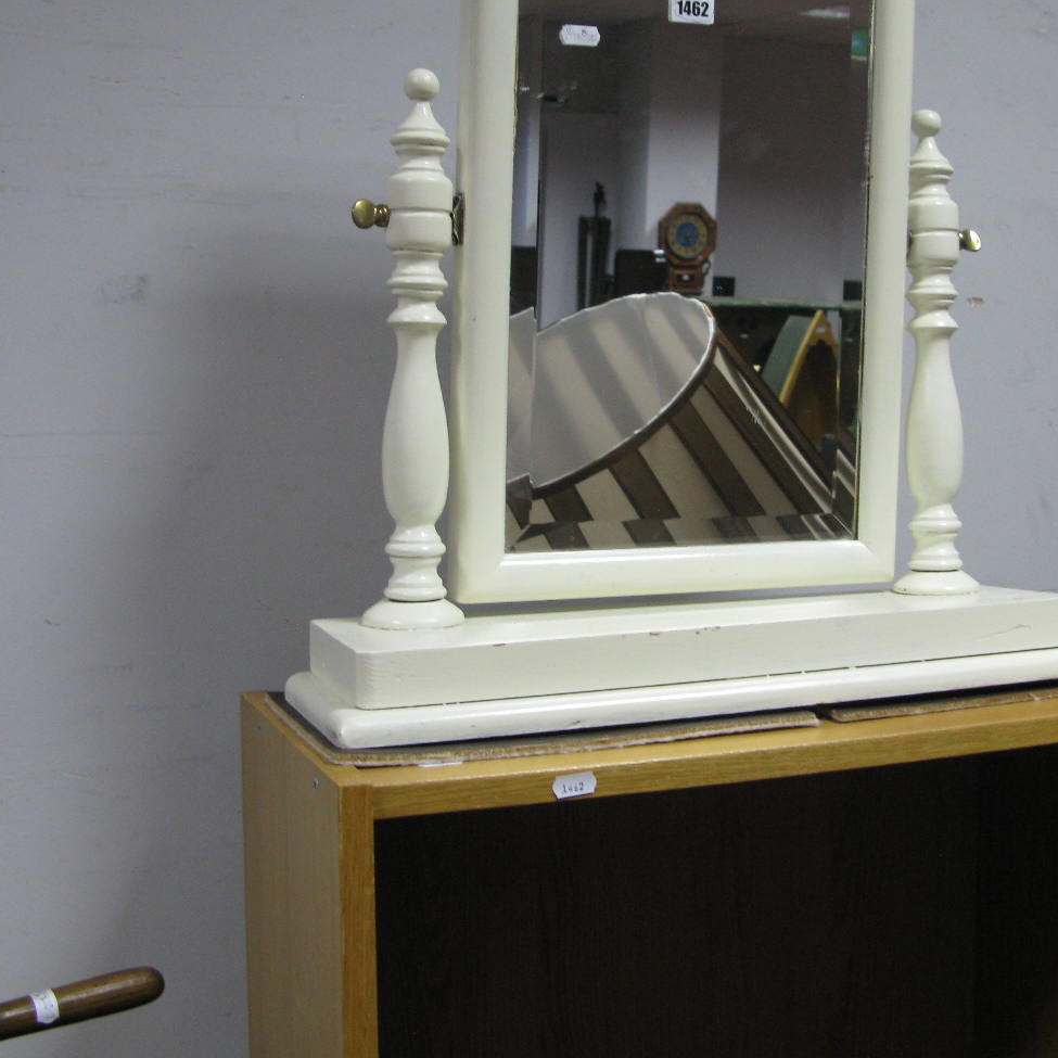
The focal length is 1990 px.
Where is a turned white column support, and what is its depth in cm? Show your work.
Position in the image: (417, 371)
Edge pixels: (412, 626), (417, 68)
Apparent size = sqrt((417 - 412)^2 + (626 - 68)^2) = 558 px
Physical size ≈ 39.1 cm
Distance = focal length * physical size / apparent size = 1990 * 39.1 / 558 = 139.4 cm
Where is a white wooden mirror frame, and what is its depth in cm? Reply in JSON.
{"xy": [668, 640], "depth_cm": 137.2}
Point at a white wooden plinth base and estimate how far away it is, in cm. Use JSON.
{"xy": [676, 664], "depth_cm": 137.4}
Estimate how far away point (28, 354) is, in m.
1.56
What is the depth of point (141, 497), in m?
1.59
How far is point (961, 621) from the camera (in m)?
1.49
